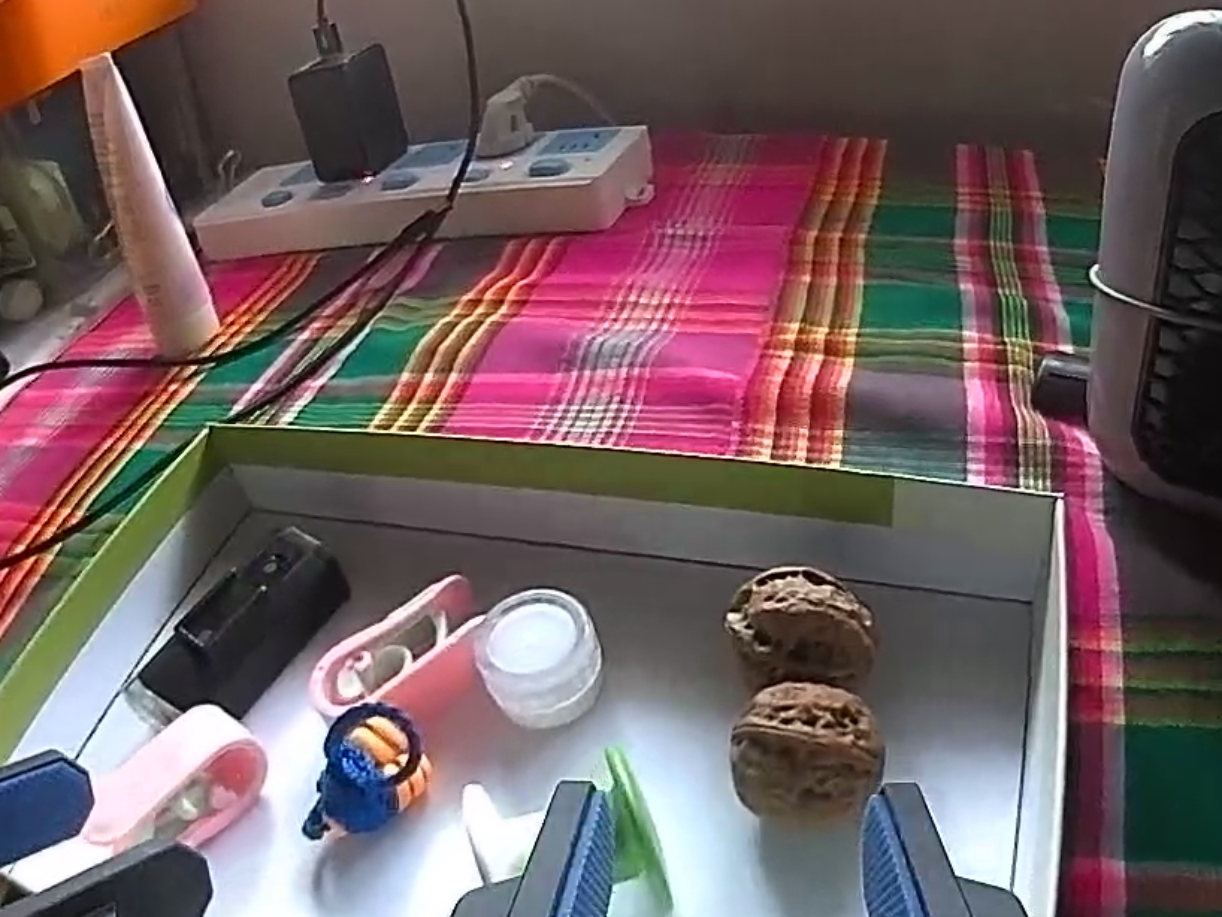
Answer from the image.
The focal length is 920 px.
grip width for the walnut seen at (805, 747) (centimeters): 2.9
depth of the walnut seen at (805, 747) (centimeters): 16.8
